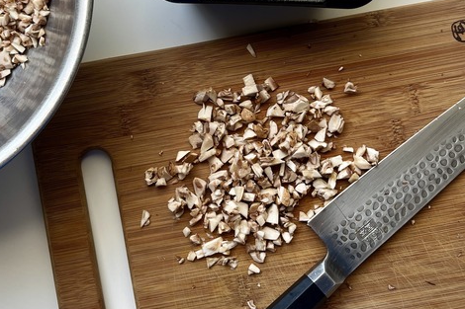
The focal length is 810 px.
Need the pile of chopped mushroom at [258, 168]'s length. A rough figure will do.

0.17 m

